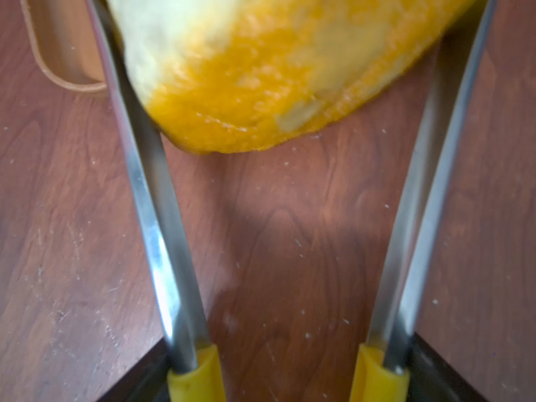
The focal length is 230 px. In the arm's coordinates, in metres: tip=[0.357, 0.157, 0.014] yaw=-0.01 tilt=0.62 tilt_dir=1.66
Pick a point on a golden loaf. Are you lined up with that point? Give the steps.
Golden loaf: pixel (276, 71)
Where the gripper would land, going straight down: (294, 331)
Gap right in the image ≈ -0.001 m
Gap up in the image ≈ 0.076 m
Image right, in the arm's axes = (cos(yaw), sin(yaw)) = (cos(-0.01), sin(-0.01)) = (1.000, -0.010)
Image up, in the arm's axes = (-sin(yaw), cos(yaw)) = (0.010, 1.000)
Move = gap right × image right + gap up × image up = -0.001 × (1.000, -0.010) + 0.076 × (0.010, 1.000) = (0.000, 0.076) m
New position = tip + move = (0.357, 0.157) + (0.000, 0.076) = (0.357, 0.233) m
Length of the move = √(0.000² + 0.076²) = 0.076 m
Lined up (within 0.02 m)? 0.076 ≥ 0.02, so no
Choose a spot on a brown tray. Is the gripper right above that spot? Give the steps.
Brown tray: pixel (65, 53)
Where the gripper would land, going straight down: (294, 331)
Gap right in the image ≈ -0.124 m
Gap up in the image ≈ 0.128 m
Image right, in the arm's axes = (cos(yaw), sin(yaw)) = (cos(-0.01), sin(-0.01)) = (1.000, -0.010)
Image up, in the arm's axes = (-sin(yaw), cos(yaw)) = (0.010, 1.000)
Move = gap right × image right + gap up × image up = -0.124 × (1.000, -0.010) + 0.128 × (0.010, 1.000) = (-0.123, 0.129) m
New position = tip + move = (0.357, 0.157) + (-0.123, 0.129) = (0.234, 0.286) m
Length of the move = √((-0.123)² + 0.129²) = 0.178 m
Lined up (within 0.02 m)? 0.178 ≥ 0.02, so no
